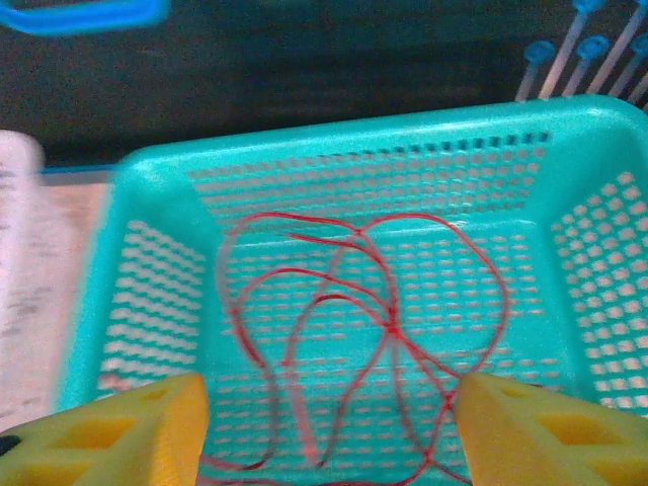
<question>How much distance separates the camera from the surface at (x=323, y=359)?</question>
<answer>306 millimeters.</answer>
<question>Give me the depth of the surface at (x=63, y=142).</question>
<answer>406 millimeters.</answer>
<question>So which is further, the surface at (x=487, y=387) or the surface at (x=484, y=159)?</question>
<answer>The surface at (x=484, y=159).</answer>
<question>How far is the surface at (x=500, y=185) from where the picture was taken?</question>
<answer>299 millimeters.</answer>
